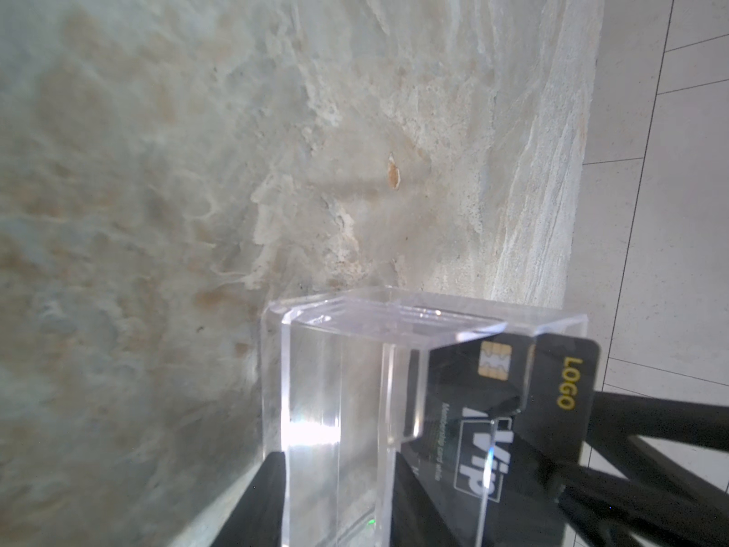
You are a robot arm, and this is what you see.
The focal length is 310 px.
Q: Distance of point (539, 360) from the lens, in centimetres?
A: 10.0 centimetres
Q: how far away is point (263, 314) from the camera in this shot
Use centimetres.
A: 9.1 centimetres
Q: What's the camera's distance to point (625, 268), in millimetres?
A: 471 millimetres
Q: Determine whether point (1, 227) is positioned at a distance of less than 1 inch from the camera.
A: no
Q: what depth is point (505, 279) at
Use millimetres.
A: 254 millimetres
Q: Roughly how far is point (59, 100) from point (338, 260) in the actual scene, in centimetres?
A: 8.1 centimetres
